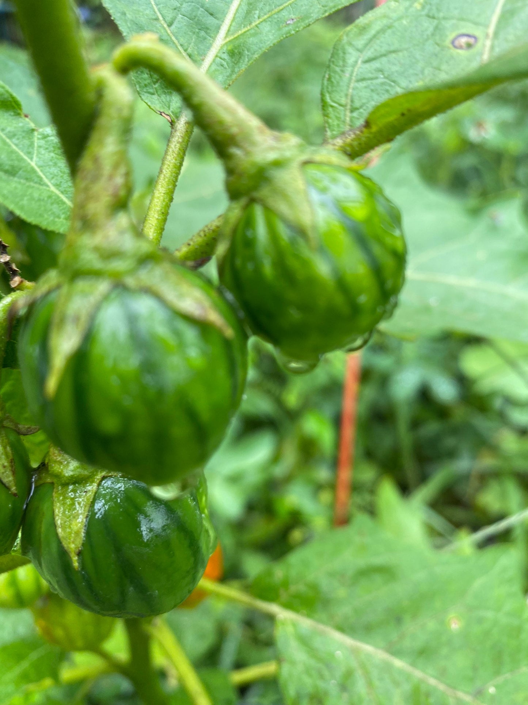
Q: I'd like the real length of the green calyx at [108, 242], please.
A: 0.050 metres.
